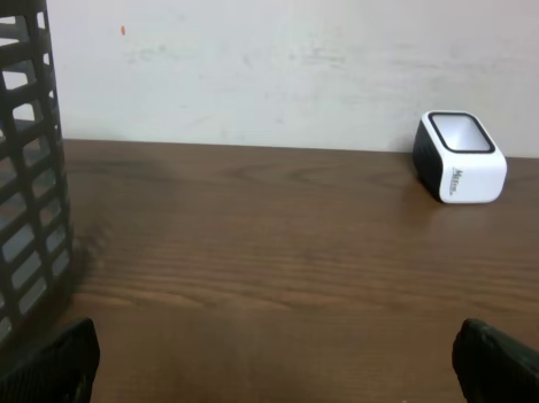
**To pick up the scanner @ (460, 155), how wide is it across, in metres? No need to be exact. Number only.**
0.11

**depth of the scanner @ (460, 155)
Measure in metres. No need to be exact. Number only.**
0.45

